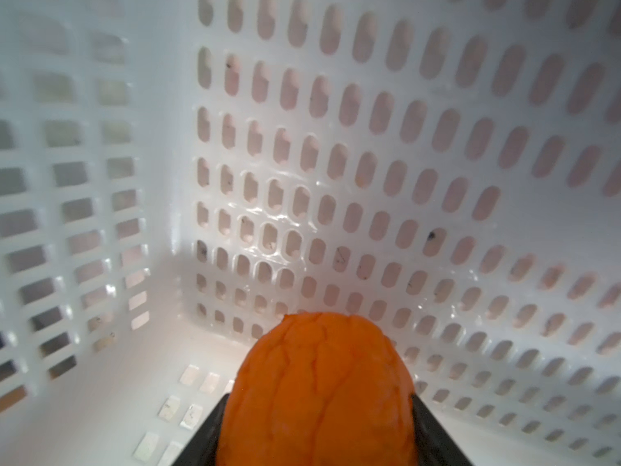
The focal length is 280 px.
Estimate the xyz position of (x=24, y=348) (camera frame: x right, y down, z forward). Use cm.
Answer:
(-9.2, 3.5, 8.9)

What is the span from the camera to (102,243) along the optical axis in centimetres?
10.2

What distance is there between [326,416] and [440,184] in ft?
0.241

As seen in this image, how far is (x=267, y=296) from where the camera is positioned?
0.416ft

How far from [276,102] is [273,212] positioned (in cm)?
3.7

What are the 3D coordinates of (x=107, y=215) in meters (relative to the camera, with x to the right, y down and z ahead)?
(-0.071, -0.005, 0.100)

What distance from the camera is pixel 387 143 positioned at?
0.299ft

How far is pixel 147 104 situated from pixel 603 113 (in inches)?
5.42

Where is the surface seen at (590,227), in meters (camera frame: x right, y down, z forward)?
(0.088, -0.002, 0.085)

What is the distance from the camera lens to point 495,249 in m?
0.095

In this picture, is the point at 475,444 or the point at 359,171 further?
the point at 475,444

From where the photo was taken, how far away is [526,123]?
8.0cm

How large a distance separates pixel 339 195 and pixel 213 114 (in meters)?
0.052

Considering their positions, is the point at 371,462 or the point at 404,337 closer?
the point at 371,462

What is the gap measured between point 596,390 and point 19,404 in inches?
8.30

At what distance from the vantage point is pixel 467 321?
0.107 m

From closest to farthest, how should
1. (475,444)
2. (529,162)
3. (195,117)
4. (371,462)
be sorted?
(371,462) < (529,162) < (195,117) < (475,444)

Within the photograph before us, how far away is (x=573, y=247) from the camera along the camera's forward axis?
0.089 m

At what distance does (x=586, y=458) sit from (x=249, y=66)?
206 millimetres

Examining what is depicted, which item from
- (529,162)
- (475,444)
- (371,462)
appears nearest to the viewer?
(371,462)

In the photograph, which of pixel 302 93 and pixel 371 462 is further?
pixel 302 93

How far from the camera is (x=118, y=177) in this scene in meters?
0.099

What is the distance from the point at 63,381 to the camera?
0.104 m
